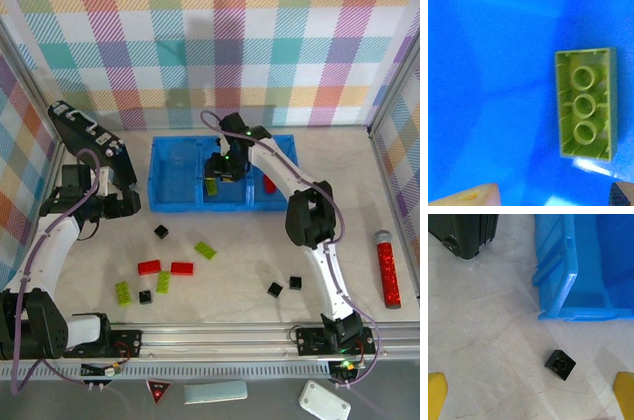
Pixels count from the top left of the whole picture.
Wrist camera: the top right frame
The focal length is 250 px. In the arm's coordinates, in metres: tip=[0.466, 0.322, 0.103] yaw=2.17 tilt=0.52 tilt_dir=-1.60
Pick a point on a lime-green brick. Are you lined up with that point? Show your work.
Lime-green brick: pixel (585, 103)
Going straight down, the gripper lands at: (597, 147)
Gap right in the image: about -0.008 m
Gap up in the image: about 0.025 m
Image right, in the arm's axes = (cos(yaw), sin(yaw)) = (cos(2.17), sin(2.17)) = (-0.564, 0.826)
Image up, in the arm's axes = (-sin(yaw), cos(yaw)) = (-0.826, -0.564)
Move = gap right * image right + gap up * image up = -0.008 * (-0.564, 0.826) + 0.025 * (-0.826, -0.564) = (-0.016, -0.021) m
Target = tip + move = (0.466, 0.322) + (-0.016, -0.021) = (0.450, 0.301) m
Length of the move = sqrt((-0.016)^2 + (-0.021)^2) = 0.026 m
Lined up (within 0.02 m)? 0.026 >= 0.02, so no
